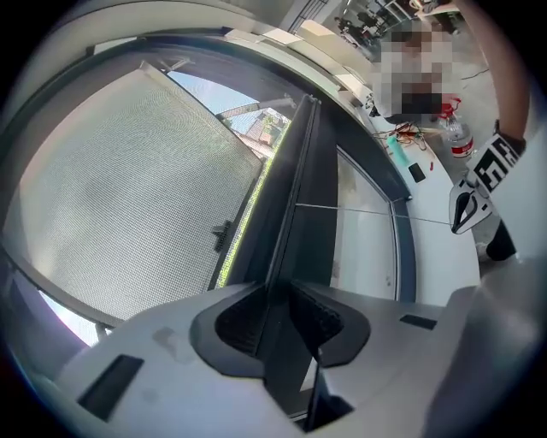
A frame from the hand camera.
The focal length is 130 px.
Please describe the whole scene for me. A fisheye view shows a gripper with dark jaws in front of a dark-framed window that has a grey mesh panel. On the right is a white surface with a clear plastic bottle, some wires and other small items, and a person whose upper body is blurred out. Another gripper-like device with a black and white square marker is near the right edge.
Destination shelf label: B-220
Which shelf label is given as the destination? B-220
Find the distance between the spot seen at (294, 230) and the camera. 4.8 inches
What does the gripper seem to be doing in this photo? Reaching toward a window frame
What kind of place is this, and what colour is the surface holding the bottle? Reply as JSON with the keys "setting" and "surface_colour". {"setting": "indoor room beside a window", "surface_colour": "white"}
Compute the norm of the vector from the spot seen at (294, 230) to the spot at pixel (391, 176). 26.9 inches
